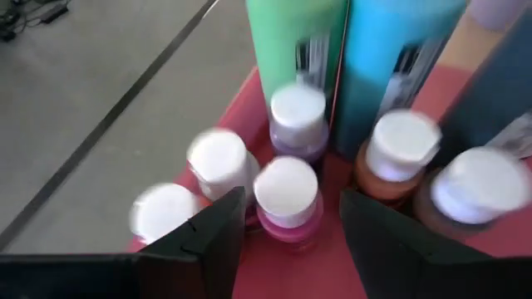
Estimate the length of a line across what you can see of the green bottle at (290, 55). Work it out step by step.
Actual size ≈ 4.4 cm
Endpoints: (256, 55), (338, 55)
Size in pixels = 338 − 256 = 82 px
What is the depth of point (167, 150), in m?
1.28
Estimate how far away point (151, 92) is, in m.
1.47
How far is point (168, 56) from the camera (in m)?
1.59
